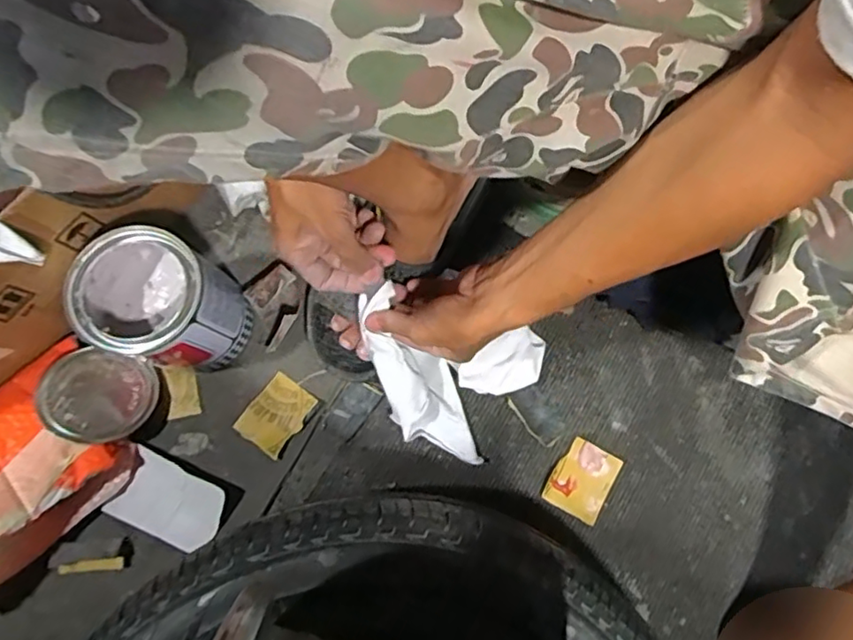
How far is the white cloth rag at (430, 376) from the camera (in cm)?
55.1
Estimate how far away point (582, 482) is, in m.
0.584
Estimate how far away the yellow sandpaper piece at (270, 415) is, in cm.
59.1
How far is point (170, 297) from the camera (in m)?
0.494
